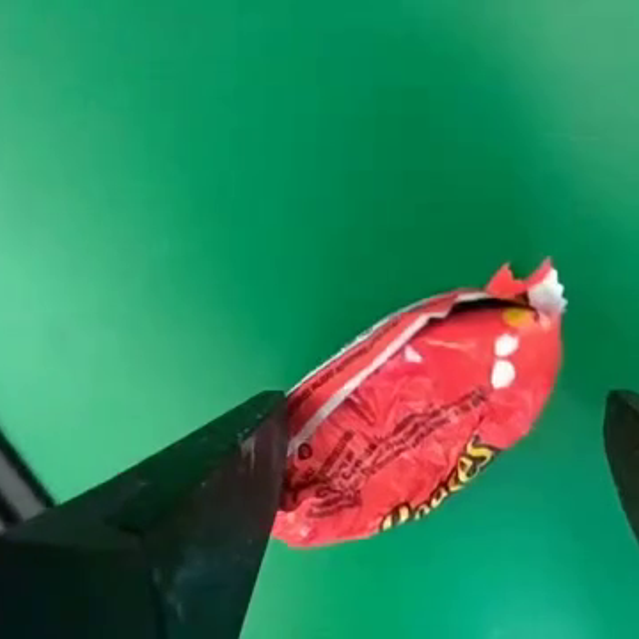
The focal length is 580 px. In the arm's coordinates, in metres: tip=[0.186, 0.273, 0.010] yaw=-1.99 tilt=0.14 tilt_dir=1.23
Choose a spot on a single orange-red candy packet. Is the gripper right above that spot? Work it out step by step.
Single orange-red candy packet: pixel (419, 426)
Going straight down, the gripper lands at: (454, 415)
Offset right in the picture ~ -0.006 m
Offset up in the picture ~ 0.002 m
Picture right, in the arm's axes = (cos(yaw), sin(yaw)) = (cos(-1.99), sin(-1.99)) = (-0.407, -0.913)
Picture up, in the arm's axes = (-sin(yaw), cos(yaw)) = (0.913, -0.407)
Move = offset right * picture right + offset up * picture up = -0.006 * (-0.407, -0.913) + 0.002 * (0.913, -0.407) = (0.004, 0.005) m
Goal = tip + move = (0.186, 0.273) + (0.004, 0.005) = (0.190, 0.278) m
Distance to move = sqrt(0.004**2 + 0.005**2) = 0.006 m
Lined up (within 0.02 m)? 0.006 < 0.02, so yes
